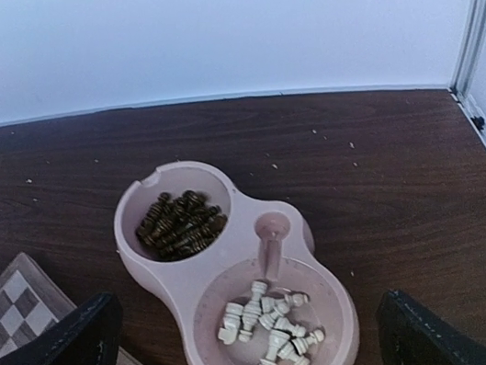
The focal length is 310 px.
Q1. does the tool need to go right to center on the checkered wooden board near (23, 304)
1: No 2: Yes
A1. 1

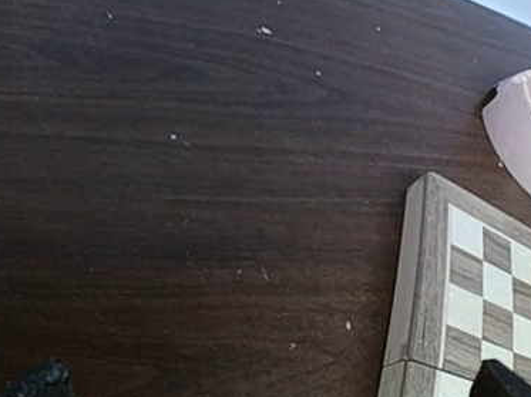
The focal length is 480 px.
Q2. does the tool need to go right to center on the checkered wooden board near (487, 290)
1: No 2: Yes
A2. 2

